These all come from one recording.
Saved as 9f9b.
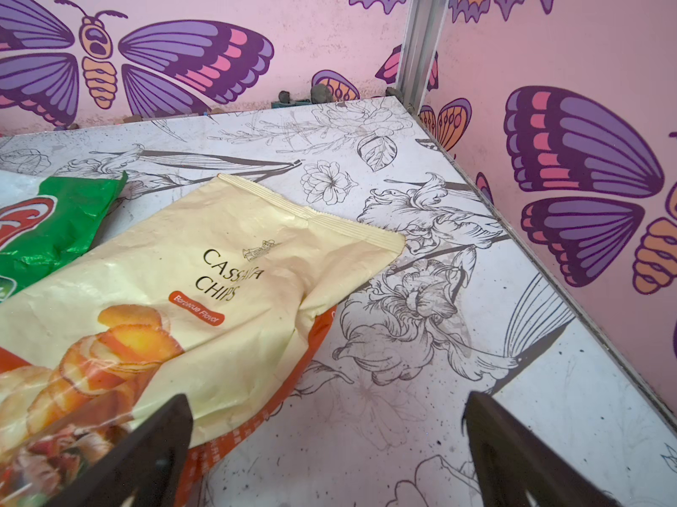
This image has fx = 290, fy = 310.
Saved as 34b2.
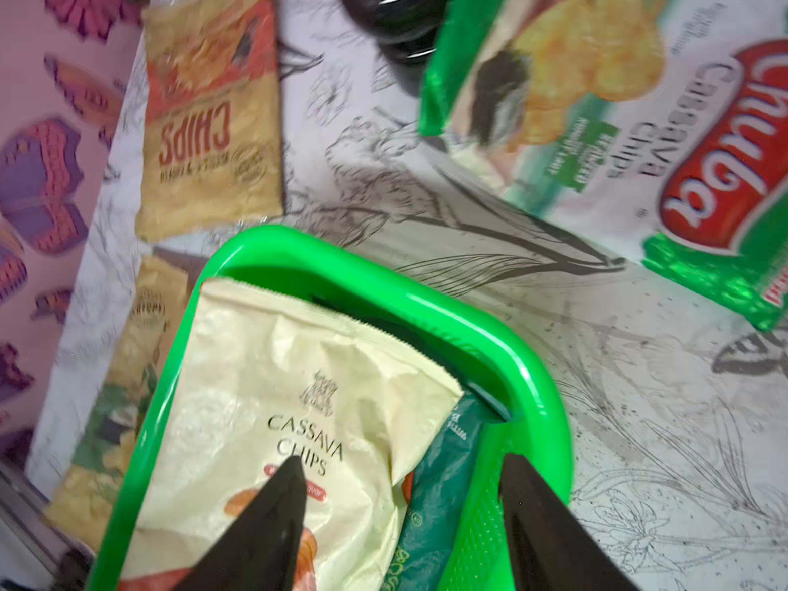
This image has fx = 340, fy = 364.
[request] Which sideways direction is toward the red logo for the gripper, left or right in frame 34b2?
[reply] right
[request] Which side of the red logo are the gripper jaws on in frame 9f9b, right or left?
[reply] right
